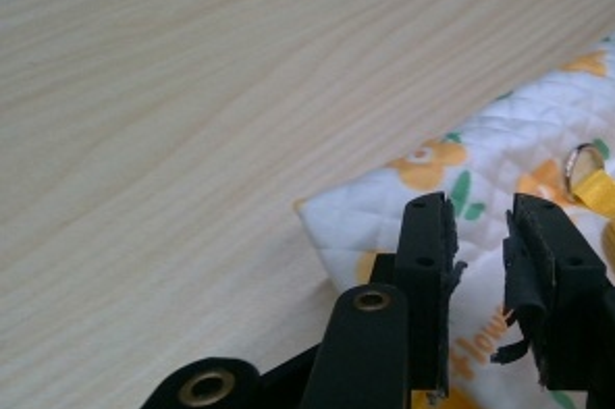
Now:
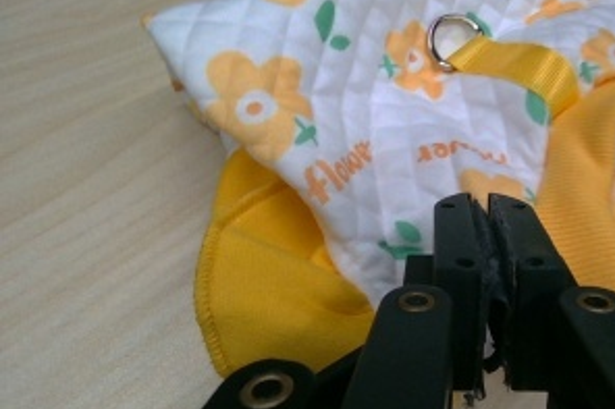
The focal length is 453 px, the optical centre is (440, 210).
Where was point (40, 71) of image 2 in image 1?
[110, 75]
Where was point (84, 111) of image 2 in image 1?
[151, 107]
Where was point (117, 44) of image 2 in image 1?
[171, 49]
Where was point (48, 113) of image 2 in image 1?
[122, 109]
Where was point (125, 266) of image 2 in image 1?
[203, 233]
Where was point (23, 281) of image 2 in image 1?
[123, 247]
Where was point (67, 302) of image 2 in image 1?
[160, 263]
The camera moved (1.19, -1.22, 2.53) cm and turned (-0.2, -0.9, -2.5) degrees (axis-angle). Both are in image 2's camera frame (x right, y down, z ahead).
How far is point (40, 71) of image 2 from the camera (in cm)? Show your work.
Same point in image 1: (110, 75)
Lens distortion: small
With the camera's turn undone = (110, 75) rotated by (0.2, 0.9, 2.5) degrees = (127, 61)
Shift in x = 127 - 40 = 87 px
Pixels from centre = 127 - 440 = -313 px
Depth = (focal length × move right - pixels from centre × move ahead) / shift = (453 × 1.19 - (-313) × 2.53) / 87 = (539.07 - (-791.89)) / 87 = 1330.96 / 87 = 15.3 cm
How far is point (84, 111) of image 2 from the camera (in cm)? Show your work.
Same point in image 1: (151, 107)
Lens distortion: small
With the camera's turn undone = (151, 107) rotated by (0.2, 0.9, 2.5) degrees = (165, 94)
Shift in x = 165 - 84 = 81 px
Pixels from centre = 165 - 440 = -275 px
Depth = (focal length × move right - pixels from centre × move ahead) / shift = (453 × 1.19 - (-275) × 2.53) / 81 = (539.07 - (-695.75)) / 81 = 1234.82 / 81 = 15.2 cm
